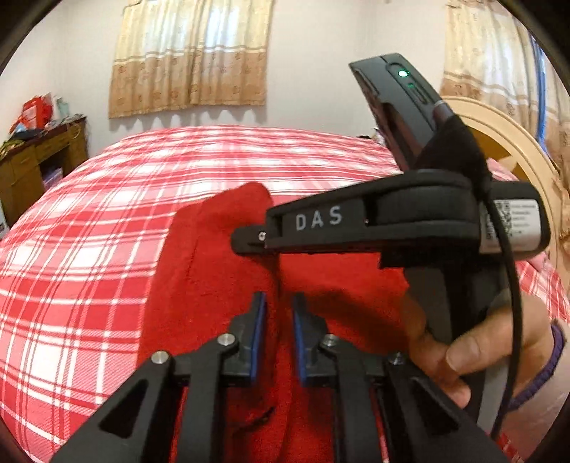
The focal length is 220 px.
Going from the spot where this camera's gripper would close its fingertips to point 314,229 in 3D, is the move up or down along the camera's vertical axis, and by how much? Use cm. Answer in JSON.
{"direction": "up", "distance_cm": 4.0}

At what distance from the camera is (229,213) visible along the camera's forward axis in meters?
0.152

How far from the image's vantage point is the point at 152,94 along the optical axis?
1348 mm

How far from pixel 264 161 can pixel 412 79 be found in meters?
0.533

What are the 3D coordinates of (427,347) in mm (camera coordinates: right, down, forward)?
(71, 49, 77)

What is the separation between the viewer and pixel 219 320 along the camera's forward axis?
4.34 inches

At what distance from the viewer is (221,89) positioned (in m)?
1.511

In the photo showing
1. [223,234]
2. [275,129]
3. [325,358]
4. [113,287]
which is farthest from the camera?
[275,129]

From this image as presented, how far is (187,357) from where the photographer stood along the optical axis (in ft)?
0.230

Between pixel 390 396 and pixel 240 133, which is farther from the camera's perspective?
pixel 240 133

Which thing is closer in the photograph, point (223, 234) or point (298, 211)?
point (298, 211)

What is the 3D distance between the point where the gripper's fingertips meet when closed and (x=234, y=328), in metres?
0.048

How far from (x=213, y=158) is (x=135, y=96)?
1705 millimetres

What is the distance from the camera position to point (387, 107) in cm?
7.5

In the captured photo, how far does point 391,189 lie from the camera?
5.7cm

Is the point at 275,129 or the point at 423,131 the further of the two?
the point at 275,129

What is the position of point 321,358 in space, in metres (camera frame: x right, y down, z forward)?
(0.016, 0.043, 0.073)

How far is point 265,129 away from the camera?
1.059 meters

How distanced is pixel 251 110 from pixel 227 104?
0.807 feet

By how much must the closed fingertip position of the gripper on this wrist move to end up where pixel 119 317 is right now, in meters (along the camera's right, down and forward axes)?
(-0.162, 0.041, 0.039)

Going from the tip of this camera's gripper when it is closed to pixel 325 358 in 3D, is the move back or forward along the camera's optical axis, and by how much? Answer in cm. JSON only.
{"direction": "back", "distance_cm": 5.8}

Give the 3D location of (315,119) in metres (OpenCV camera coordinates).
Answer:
(0.365, -1.243, 1.907)

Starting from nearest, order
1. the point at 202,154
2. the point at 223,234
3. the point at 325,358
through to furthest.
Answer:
the point at 325,358, the point at 223,234, the point at 202,154

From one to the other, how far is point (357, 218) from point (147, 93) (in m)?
2.172

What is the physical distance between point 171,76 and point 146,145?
1282mm

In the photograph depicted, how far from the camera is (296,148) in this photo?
2.444 ft

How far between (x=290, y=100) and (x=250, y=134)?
1.241m
